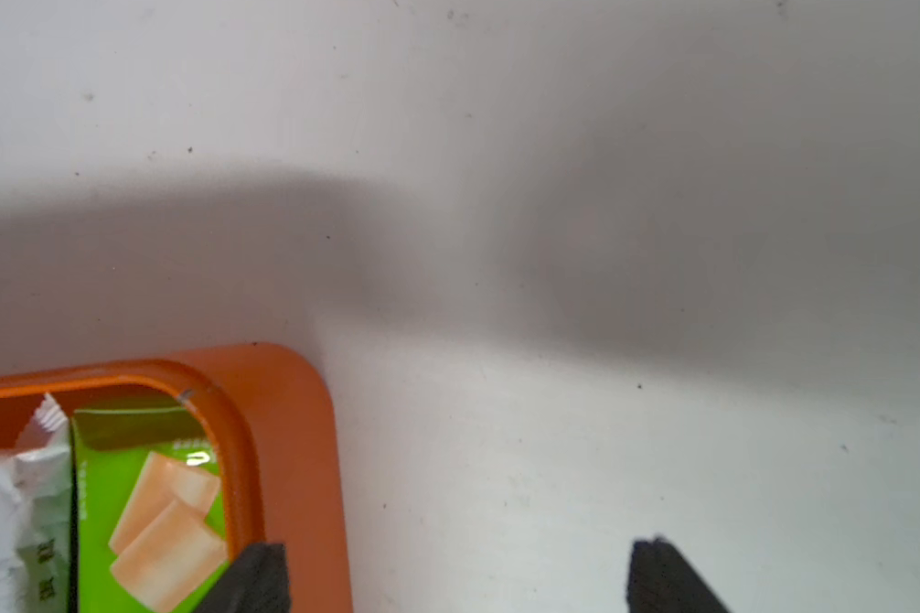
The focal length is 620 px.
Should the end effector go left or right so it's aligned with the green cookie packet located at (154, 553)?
Pretty sure it's left.

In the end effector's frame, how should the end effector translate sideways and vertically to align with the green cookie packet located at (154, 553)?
It's 6.3 centimeters to the left and 2.7 centimeters down.

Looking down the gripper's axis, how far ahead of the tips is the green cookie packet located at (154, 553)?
2.3 centimeters from the fingertips.

